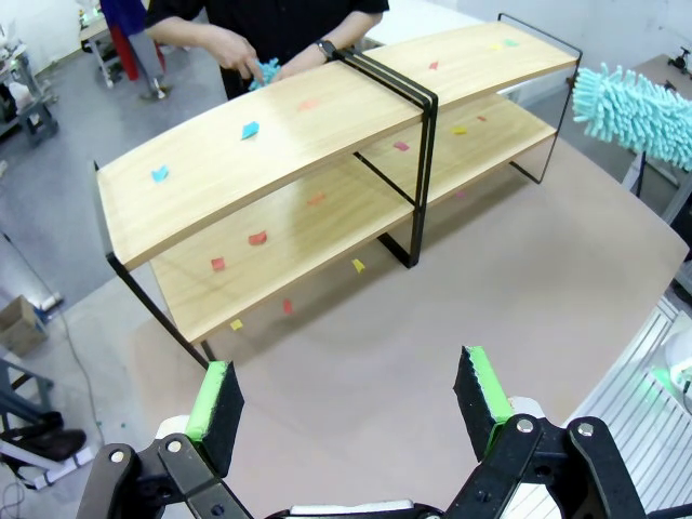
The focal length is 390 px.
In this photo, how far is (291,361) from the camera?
64.5cm

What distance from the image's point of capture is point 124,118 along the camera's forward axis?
2683 mm

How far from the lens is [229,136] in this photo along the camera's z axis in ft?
1.49

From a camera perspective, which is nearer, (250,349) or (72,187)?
(250,349)

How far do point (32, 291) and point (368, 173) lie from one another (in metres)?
2.16

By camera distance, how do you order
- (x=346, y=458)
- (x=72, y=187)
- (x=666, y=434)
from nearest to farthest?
1. (x=346, y=458)
2. (x=666, y=434)
3. (x=72, y=187)

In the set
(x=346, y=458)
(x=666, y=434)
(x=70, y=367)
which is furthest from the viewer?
(x=70, y=367)

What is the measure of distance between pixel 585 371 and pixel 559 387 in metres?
0.07

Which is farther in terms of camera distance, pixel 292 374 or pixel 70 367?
pixel 70 367

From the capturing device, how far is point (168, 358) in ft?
2.15

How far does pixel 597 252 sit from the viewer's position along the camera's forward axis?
730 millimetres

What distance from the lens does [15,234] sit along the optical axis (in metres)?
2.03

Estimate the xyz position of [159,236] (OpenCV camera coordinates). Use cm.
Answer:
(-19.0, -3.0, 36.9)

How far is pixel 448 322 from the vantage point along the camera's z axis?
0.67 metres

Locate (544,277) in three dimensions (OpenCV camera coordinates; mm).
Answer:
(390, 24, 708)

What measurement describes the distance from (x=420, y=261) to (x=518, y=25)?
54.6cm

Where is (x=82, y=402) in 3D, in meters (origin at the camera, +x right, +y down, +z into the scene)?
(-1.164, 0.607, 1.385)

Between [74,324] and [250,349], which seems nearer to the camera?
[250,349]

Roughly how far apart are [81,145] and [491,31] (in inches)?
121.97

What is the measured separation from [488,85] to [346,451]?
1.910 feet

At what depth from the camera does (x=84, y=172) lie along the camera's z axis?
2318mm

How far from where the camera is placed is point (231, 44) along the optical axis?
2.299 feet

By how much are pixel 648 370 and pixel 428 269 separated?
592 millimetres
